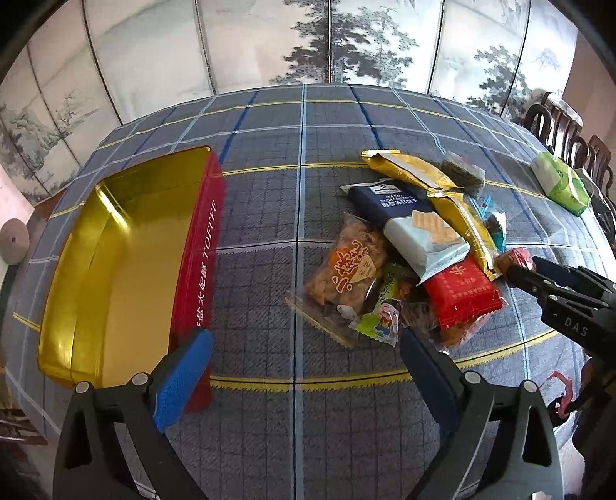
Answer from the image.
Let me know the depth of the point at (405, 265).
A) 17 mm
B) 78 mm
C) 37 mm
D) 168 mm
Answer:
D
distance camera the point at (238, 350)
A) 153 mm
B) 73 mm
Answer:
A
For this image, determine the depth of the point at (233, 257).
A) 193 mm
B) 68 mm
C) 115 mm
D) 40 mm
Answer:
A
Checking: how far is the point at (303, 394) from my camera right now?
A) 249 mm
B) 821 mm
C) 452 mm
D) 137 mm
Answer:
D
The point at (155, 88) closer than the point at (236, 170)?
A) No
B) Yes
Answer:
A
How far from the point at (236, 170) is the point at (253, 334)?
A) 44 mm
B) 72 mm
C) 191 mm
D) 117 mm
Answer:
C
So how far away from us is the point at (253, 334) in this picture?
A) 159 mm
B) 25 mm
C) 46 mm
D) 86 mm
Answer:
A
